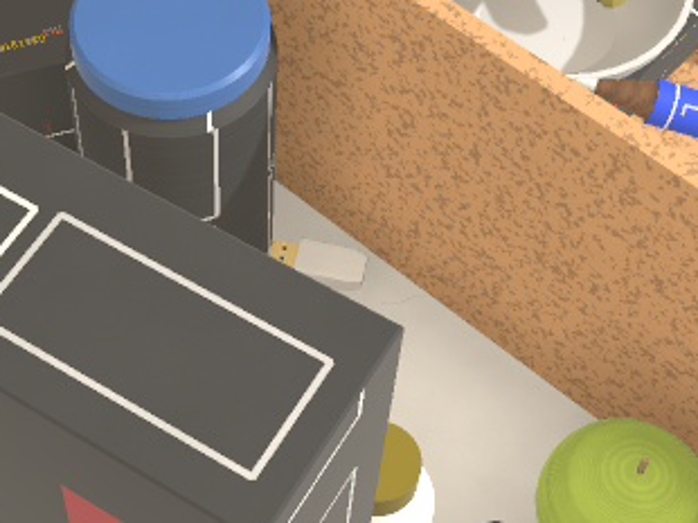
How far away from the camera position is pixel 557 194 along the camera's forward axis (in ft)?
1.966

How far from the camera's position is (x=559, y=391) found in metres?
0.694

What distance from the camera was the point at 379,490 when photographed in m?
0.555

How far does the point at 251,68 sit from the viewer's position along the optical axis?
587 mm

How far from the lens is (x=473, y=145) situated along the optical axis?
0.614 metres

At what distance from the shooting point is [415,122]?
24.83 inches

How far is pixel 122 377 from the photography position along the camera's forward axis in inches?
13.76

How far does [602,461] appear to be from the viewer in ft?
2.011
